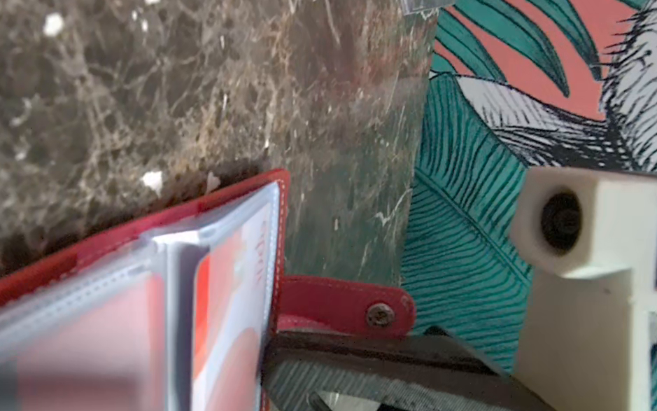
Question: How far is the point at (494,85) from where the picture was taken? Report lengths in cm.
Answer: 63.4 cm.

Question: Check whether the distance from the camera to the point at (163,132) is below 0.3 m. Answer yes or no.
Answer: Yes.

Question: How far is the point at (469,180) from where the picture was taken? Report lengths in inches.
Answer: 25.5 in.

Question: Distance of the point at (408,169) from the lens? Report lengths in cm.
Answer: 51.3 cm.

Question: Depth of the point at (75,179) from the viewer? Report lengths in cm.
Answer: 7.9 cm.

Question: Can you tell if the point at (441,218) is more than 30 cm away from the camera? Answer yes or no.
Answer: Yes.

